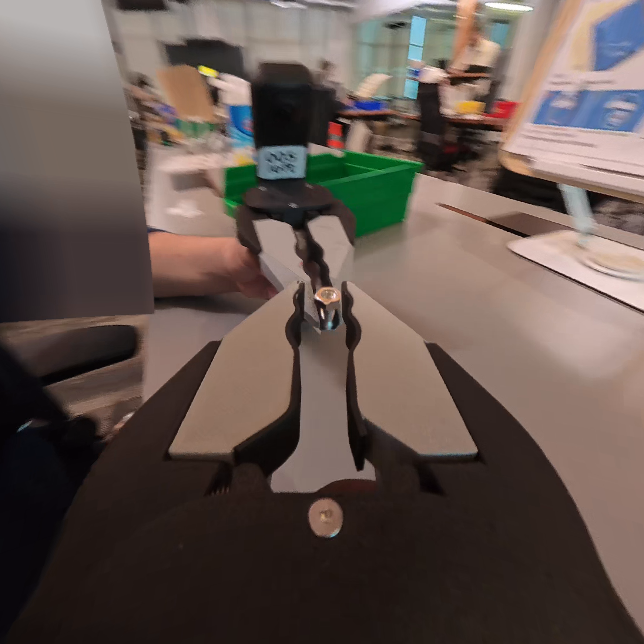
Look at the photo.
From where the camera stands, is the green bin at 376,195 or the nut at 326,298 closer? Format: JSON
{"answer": "nut"}
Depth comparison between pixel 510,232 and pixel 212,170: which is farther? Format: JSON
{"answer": "pixel 212,170"}
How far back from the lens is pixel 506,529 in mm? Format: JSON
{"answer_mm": 53}
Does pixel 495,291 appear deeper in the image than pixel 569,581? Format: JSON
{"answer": true}
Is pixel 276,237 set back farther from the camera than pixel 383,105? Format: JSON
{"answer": false}
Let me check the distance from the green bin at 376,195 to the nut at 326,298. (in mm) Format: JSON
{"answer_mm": 384}
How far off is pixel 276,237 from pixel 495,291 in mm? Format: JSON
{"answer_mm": 300}
